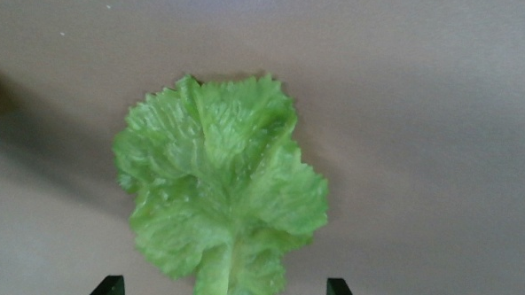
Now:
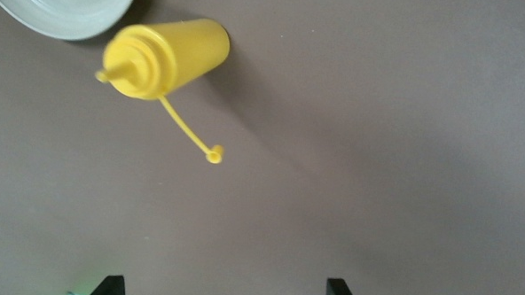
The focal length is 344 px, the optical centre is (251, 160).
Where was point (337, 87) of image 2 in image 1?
[179, 88]
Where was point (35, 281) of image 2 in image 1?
out of view
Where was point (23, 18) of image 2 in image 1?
out of view
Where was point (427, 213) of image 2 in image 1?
[414, 265]
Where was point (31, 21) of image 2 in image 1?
out of view
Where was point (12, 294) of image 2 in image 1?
out of view
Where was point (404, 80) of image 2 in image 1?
[296, 43]
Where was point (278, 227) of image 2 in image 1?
out of view
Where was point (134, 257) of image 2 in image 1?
out of view
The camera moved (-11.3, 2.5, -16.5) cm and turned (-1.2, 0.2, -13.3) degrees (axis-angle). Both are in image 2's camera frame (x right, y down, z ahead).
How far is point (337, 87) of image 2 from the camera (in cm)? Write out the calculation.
Same point in image 1: (179, 88)
Lens distortion: small
Without the rotation = (179, 88) rotated by (1.2, -0.2, 13.3) degrees = (197, 66)
Shift in x = 197 - 337 = -140 px
Pixels from centre = 197 - 251 = -54 px
Depth = (focal length × move right - pixels from centre × move ahead) / shift = (344 × (-11.3) - (-54) × (-16.5)) / (-140) = (-3887.2 - 891) / (-140) = -4778.2 / (-140) = 34.1 cm
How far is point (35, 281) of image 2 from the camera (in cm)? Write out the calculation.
Same point in image 1: out of view, so can't triangulate
Depth ≈ 58.2 cm
